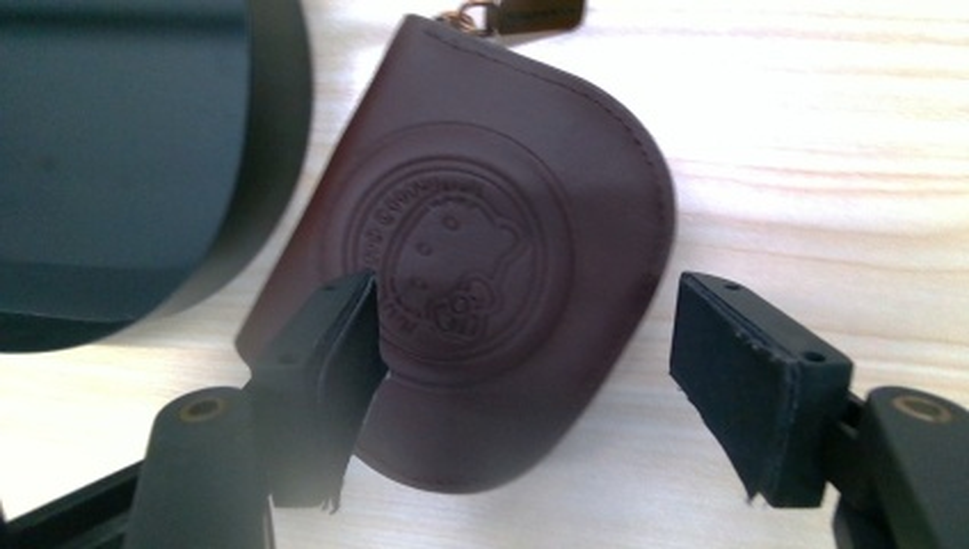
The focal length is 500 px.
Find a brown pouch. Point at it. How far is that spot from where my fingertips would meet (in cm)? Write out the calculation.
Where the fingertips would meet: at (523, 303), depth ≈ 11.2 cm
Brown pouch: at (492, 197), depth ≈ 11.4 cm
Ahead = object depth − fingertip depth = 11.4 − 11.2 = 0.2 cm
Right of the fingertips ≈ -0.7 cm
Down from the fingertips ≈ -2.4 cm
Total distance = √(ahead² + right² + down²) = √(0.2² + (-0.7)² + (-2.4)²) = 2.5 cm
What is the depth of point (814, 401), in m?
0.066
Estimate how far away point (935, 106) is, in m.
0.126
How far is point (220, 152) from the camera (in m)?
0.145
